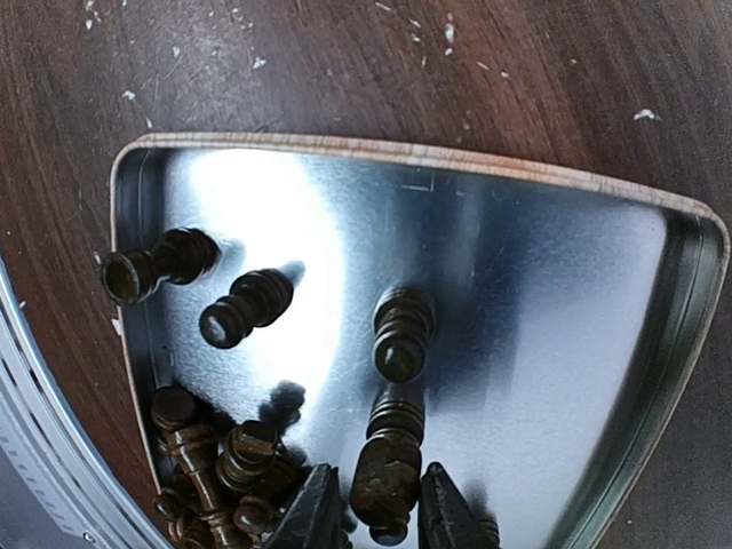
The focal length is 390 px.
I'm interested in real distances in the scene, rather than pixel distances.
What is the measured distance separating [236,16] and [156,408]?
0.398 ft

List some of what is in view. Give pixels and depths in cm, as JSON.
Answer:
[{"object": "metal tray", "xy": [458, 263], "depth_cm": 9.5}]

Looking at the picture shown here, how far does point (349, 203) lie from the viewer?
0.10 meters

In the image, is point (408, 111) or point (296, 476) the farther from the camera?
point (296, 476)

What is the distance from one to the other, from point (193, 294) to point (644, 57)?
0.478ft

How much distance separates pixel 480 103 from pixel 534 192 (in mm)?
25

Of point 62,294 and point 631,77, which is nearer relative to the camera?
point 631,77

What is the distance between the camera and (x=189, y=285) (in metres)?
0.11

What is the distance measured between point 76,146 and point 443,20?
0.12 m

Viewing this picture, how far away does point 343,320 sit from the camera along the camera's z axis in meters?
0.10

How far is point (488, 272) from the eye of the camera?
3.74 inches

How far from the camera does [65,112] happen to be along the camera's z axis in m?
0.10

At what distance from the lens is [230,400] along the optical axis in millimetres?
117

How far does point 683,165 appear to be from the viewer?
0.264ft

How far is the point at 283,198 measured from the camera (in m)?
0.10

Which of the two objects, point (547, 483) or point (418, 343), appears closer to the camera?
point (418, 343)

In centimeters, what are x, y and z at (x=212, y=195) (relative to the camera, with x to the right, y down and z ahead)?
(-4.4, -2.1, 10.0)

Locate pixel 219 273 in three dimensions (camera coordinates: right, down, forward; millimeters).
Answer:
(-44, 1, 106)
